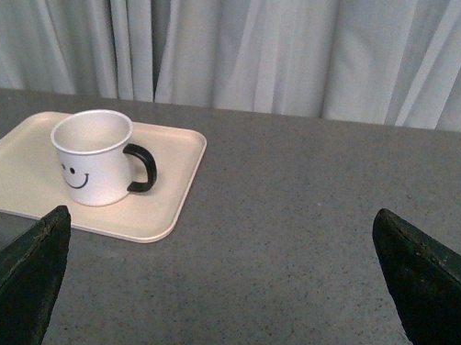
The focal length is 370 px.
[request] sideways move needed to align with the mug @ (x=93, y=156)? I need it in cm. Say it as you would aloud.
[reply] left eleven centimetres
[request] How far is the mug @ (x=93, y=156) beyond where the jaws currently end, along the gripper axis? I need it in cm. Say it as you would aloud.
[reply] twenty-five centimetres
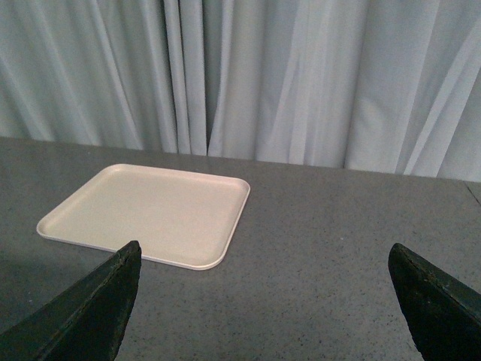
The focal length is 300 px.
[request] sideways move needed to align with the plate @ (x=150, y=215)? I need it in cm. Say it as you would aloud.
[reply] left sixteen centimetres
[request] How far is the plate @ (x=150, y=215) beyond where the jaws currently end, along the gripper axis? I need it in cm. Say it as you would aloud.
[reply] thirty-three centimetres
